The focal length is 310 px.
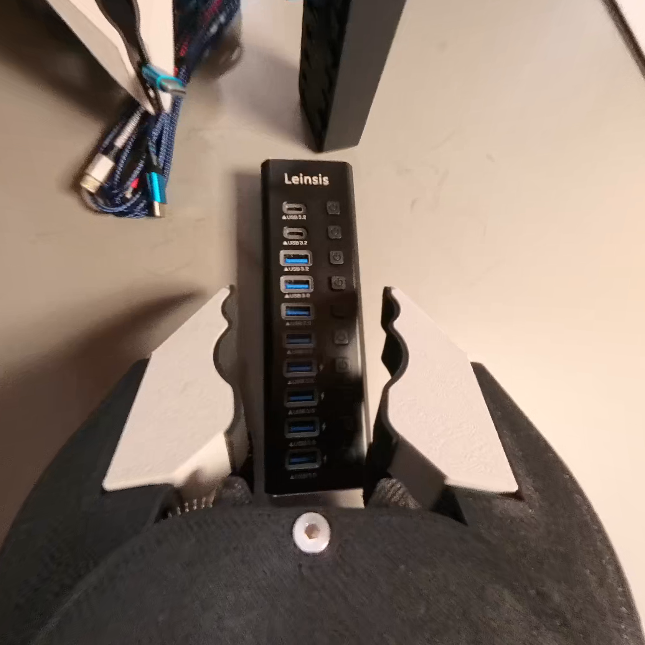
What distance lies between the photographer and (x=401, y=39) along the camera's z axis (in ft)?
0.72

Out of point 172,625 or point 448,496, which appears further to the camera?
point 448,496

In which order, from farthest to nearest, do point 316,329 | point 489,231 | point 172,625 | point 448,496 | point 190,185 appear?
point 489,231
point 190,185
point 316,329
point 448,496
point 172,625

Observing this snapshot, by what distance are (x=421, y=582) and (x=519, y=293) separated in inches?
7.66

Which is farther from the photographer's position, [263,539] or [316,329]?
[316,329]

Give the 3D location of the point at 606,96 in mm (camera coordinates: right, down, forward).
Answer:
(211, -170, 237)

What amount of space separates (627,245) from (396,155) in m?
0.17

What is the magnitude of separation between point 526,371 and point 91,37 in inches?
10.77

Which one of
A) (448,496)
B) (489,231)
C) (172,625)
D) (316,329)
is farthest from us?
(489,231)

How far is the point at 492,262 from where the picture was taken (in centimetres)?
19.9

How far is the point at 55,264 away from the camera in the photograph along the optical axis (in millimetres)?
159

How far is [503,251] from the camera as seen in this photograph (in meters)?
0.20

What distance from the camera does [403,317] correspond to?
11.4cm

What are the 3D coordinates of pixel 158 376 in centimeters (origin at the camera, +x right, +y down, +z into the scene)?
(-4.6, 1.5, 8.4)

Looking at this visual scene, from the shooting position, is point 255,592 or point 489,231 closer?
point 255,592

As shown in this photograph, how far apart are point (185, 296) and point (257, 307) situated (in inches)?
1.54

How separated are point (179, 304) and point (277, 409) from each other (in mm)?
80

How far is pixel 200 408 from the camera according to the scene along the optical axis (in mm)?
76

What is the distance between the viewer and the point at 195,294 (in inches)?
6.61

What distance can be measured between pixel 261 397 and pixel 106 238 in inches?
4.79

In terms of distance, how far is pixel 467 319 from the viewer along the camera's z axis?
7.47 inches

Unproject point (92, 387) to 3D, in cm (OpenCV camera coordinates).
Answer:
(-11.6, 3.2, 15.2)

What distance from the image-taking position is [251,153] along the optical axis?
187mm
